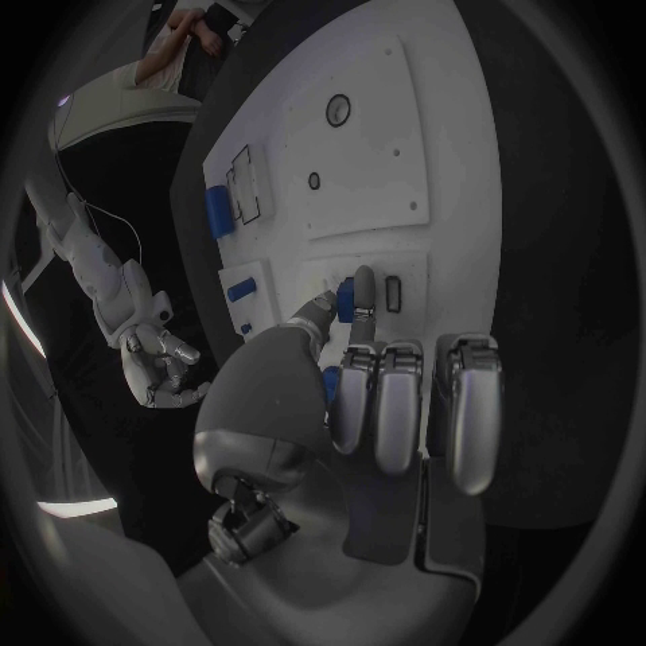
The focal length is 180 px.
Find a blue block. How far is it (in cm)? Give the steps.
Pixel: (218, 209)
Edge pixels: (214, 187), (224, 236)
Size in the image = sqrt((224 - 214)^2 + (236 - 187)^2) = 50 px
Physical size ≈ 5.9 cm
Depth = focal length * physical size / size in the image = 180 * 5.9 / 50 = 21.2 cm
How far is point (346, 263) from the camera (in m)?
0.147
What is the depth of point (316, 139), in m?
0.119
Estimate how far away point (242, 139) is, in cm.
17.0
